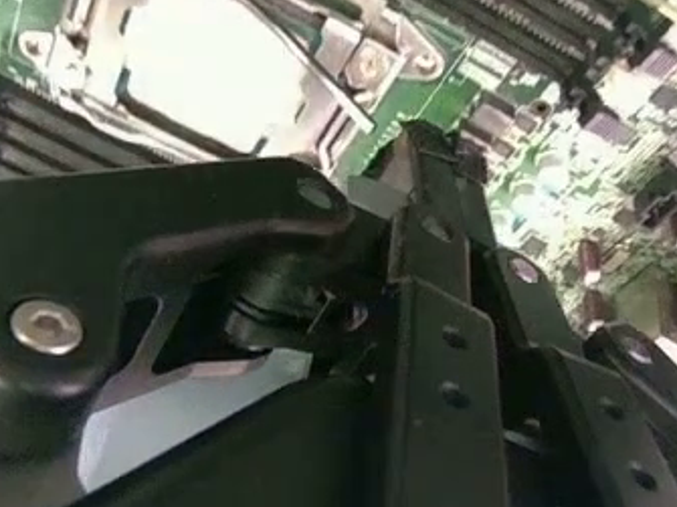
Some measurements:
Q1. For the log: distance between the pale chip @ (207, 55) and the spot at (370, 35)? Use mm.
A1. 42 mm

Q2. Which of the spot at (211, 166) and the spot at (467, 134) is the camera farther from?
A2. The spot at (467, 134)

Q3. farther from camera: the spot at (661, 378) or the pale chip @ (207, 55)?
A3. The pale chip @ (207, 55)

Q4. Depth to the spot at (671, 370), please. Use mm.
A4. 116 mm

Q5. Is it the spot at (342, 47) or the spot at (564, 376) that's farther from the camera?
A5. The spot at (342, 47)

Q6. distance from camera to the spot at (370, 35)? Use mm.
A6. 198 mm

